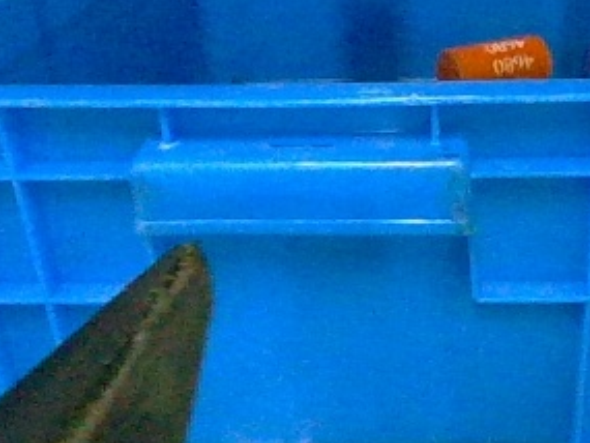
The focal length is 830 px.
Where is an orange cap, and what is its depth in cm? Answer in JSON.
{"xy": [518, 54], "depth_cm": 61.0}
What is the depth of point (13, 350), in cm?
30.5
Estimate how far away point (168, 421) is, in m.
0.087
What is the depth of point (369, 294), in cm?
28.4
